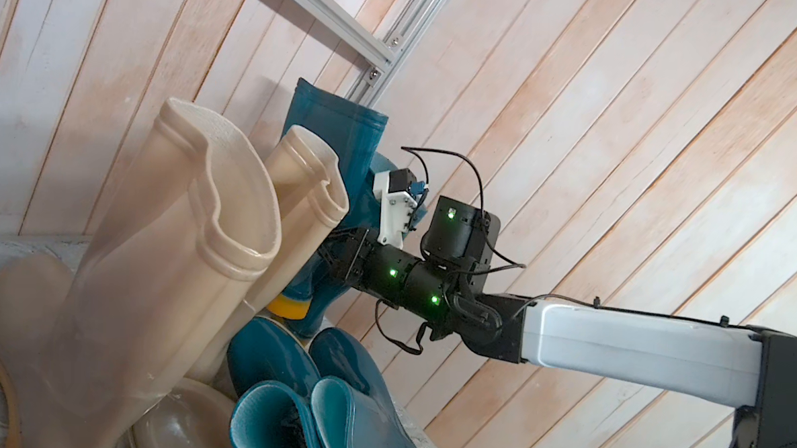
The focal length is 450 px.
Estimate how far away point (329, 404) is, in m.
0.33
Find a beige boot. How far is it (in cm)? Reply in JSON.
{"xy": [93, 339], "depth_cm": 28.3}
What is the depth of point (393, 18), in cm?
73.8
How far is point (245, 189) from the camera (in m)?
0.28
